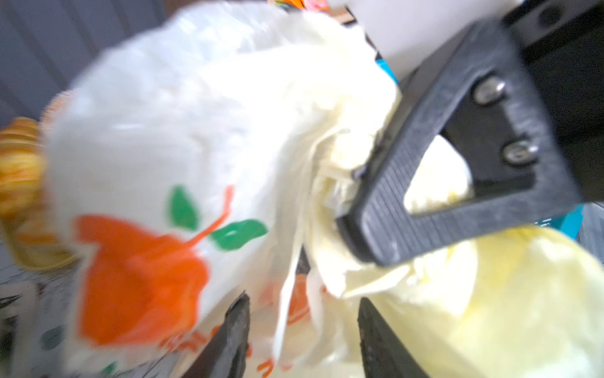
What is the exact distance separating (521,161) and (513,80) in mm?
25

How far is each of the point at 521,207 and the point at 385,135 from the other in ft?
0.157

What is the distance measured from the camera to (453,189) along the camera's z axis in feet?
0.230

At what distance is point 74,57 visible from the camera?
308mm

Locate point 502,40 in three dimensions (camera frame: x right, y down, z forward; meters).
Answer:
(0.066, -0.045, 0.069)

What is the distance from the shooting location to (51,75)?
0.299 metres

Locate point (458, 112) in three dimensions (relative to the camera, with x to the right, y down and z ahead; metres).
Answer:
(0.055, -0.025, 0.075)

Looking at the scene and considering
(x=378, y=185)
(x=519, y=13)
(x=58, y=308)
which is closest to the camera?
(x=378, y=185)

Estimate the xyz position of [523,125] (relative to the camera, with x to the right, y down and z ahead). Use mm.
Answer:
(71, -19, 68)

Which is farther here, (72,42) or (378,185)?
(72,42)

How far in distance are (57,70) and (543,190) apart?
20.03 inches

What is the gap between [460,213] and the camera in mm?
60

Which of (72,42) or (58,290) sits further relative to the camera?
(72,42)

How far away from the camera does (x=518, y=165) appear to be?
0.230 feet

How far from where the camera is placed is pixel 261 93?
0.202ft

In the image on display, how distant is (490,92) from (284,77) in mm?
66

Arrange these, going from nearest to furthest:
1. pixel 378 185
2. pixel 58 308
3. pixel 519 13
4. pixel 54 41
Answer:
pixel 378 185 → pixel 519 13 → pixel 58 308 → pixel 54 41

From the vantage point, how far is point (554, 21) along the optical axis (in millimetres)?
70

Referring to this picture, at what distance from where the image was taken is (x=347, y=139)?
0.062 m

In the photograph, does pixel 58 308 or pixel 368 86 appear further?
pixel 58 308

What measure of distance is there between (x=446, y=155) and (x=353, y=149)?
1.37 inches

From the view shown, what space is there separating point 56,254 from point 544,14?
1.309ft

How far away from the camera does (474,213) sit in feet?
0.202
